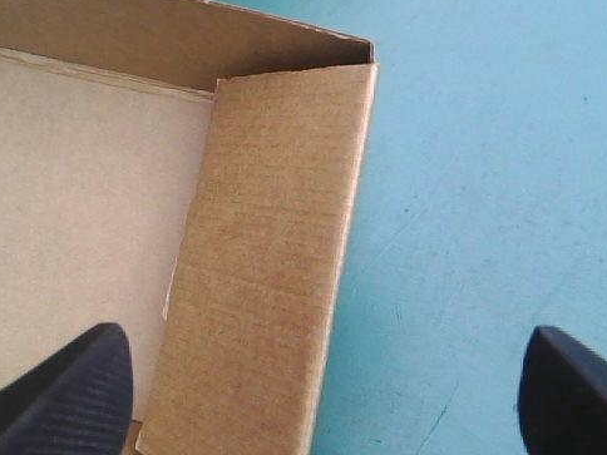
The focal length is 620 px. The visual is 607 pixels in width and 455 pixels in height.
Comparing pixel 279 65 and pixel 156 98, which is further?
pixel 156 98

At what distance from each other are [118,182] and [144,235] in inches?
1.27

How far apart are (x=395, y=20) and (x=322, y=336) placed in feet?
0.670

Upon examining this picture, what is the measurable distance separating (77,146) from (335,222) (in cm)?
18.1

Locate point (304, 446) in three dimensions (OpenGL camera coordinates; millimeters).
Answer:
(0, -75, -217)

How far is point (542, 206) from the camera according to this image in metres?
0.335

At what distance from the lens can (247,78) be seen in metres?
0.296

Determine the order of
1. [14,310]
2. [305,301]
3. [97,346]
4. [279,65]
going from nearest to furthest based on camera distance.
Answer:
[97,346] < [305,301] < [279,65] < [14,310]

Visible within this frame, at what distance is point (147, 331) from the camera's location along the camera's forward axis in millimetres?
330

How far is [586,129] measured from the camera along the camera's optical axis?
33.9 centimetres

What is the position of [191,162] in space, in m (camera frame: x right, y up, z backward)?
(-0.061, 0.036, -0.338)

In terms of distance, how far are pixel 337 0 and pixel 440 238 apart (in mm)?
146

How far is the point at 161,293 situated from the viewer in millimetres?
332

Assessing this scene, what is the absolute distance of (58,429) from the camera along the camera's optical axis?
9.4 cm

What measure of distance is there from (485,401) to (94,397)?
26.4 cm

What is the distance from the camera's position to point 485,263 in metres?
0.333

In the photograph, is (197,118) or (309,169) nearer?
(309,169)

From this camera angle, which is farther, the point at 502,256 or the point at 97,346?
the point at 502,256

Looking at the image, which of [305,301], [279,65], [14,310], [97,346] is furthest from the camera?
[14,310]

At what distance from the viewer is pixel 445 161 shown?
13.31 inches

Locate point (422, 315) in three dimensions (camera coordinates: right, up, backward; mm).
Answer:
(63, -47, -331)

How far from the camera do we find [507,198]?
0.336m

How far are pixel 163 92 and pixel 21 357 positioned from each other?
158mm
